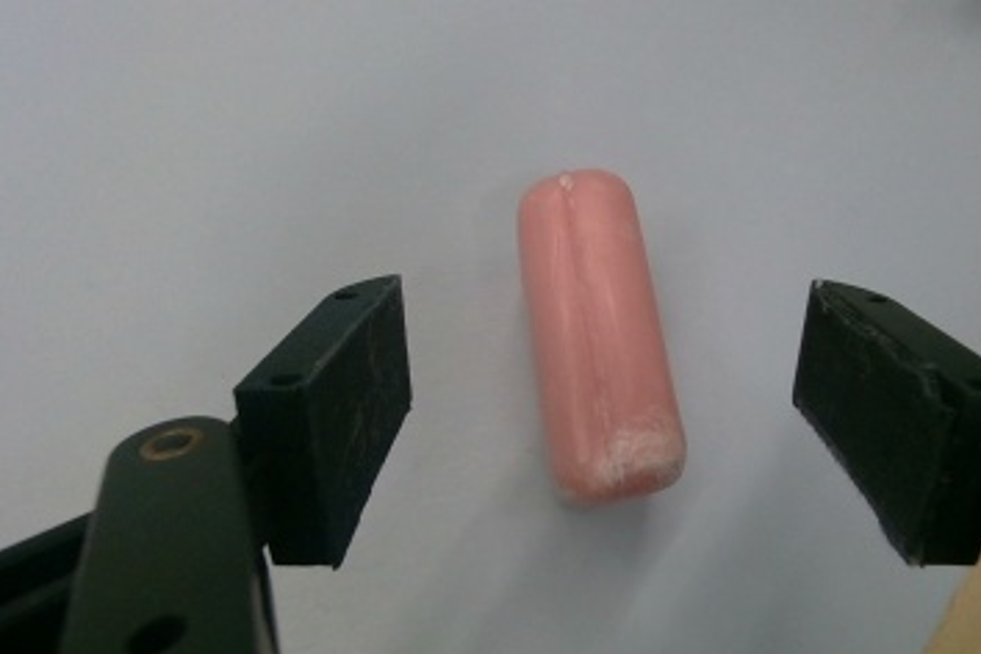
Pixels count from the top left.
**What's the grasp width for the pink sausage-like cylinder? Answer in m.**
Approximately 0.028 meters

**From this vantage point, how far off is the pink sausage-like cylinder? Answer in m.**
Approximately 0.129 meters

